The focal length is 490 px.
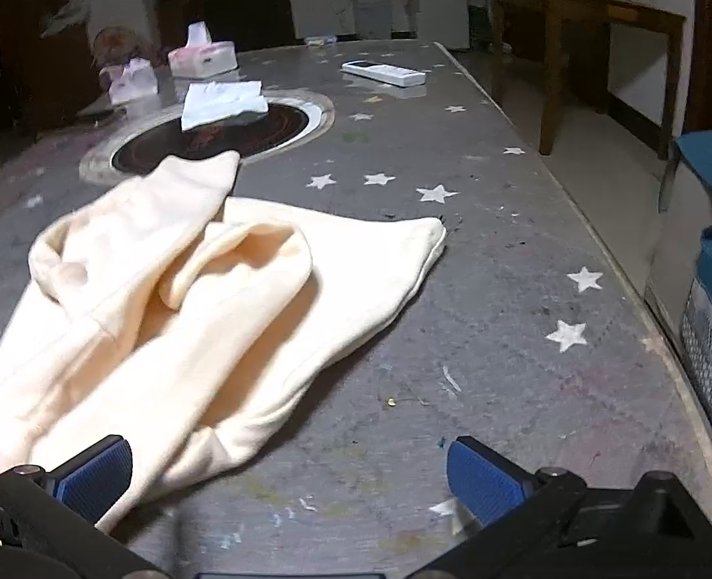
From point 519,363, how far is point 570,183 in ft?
6.349

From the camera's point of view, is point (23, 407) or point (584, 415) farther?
point (584, 415)

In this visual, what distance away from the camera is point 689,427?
0.187 meters

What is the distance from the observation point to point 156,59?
3.586 metres

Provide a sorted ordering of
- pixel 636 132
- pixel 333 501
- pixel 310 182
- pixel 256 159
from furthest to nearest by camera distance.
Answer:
pixel 636 132 > pixel 256 159 > pixel 310 182 > pixel 333 501

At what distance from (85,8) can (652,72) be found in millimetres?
4254

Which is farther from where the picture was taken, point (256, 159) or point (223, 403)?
point (256, 159)

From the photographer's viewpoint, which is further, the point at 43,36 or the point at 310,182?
the point at 43,36

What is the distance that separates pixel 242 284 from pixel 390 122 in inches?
12.80

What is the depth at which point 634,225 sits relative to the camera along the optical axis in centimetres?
163.6

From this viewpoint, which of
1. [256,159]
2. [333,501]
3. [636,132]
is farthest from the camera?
[636,132]

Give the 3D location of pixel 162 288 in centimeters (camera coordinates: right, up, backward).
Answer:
(-10.5, 0.2, -25.4)

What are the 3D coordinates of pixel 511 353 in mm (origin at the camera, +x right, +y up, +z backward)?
(77, -30, -233)

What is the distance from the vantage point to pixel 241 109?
0.608m

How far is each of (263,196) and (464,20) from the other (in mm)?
4517

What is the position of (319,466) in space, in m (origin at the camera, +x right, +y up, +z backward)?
(-0.013, -0.070, -0.187)

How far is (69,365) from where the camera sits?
0.183 m

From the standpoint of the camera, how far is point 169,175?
0.405 metres

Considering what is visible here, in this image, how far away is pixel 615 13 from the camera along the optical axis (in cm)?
170.8

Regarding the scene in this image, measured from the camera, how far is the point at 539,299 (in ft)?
0.867

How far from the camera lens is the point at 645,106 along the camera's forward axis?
7.355 feet

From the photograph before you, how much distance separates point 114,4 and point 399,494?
14.868ft

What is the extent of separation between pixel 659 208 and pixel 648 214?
718 millimetres
